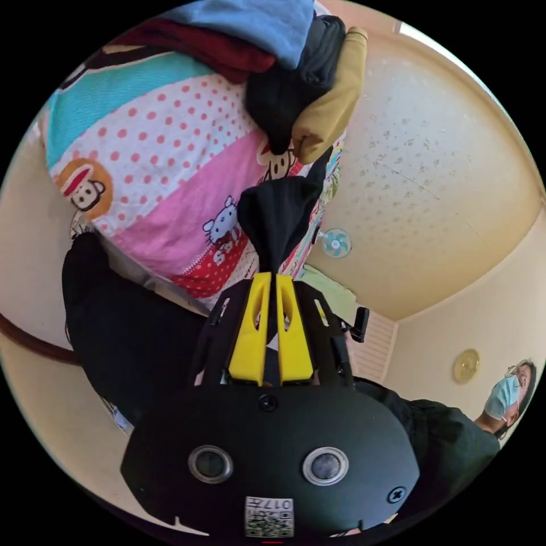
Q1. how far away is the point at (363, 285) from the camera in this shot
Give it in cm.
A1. 247.7 cm

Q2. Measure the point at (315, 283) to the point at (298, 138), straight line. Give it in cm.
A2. 243.7 cm

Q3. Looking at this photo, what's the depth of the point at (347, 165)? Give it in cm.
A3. 127.9 cm

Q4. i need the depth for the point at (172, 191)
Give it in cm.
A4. 15.4 cm

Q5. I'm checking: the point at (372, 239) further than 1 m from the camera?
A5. yes

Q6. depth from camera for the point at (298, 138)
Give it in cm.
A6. 23.4 cm

